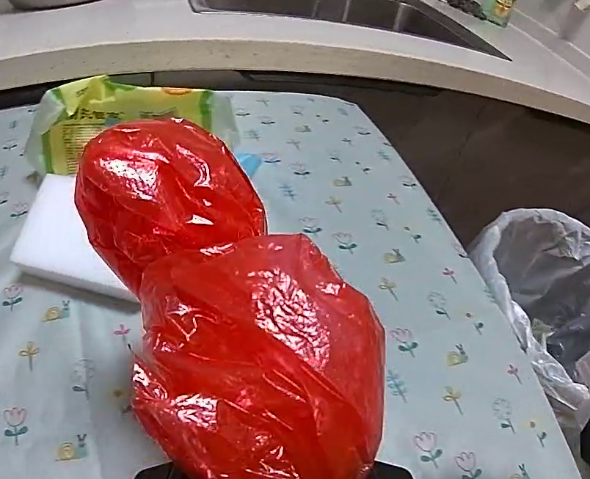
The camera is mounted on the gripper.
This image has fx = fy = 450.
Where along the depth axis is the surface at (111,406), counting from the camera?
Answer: 230 millimeters
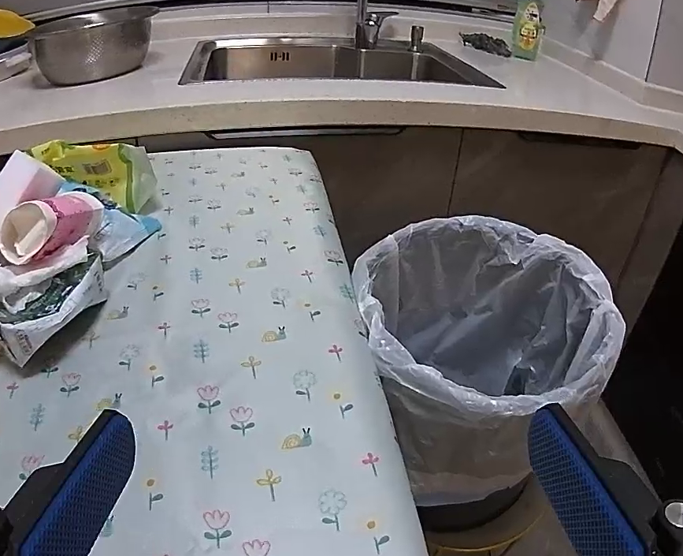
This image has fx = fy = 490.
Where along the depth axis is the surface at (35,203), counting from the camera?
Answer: 329 millimeters
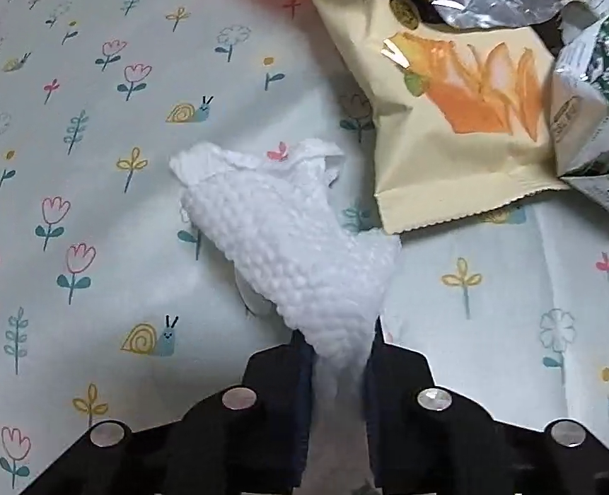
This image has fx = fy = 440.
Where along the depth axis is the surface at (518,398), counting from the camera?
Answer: 128 millimeters
